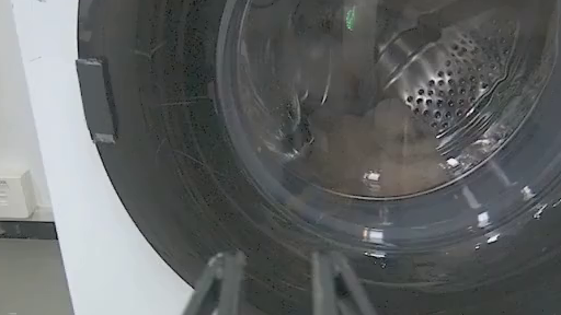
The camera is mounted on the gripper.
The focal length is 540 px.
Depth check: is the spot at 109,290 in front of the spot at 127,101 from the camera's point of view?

No.

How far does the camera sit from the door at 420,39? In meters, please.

Along the camera's viewing axis, the door at 420,39 is 0.443 meters out.

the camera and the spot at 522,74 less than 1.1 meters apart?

Yes.

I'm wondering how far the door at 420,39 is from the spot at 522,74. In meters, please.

The distance from the spot at 522,74 to the door at 420,39 is 0.087 meters.

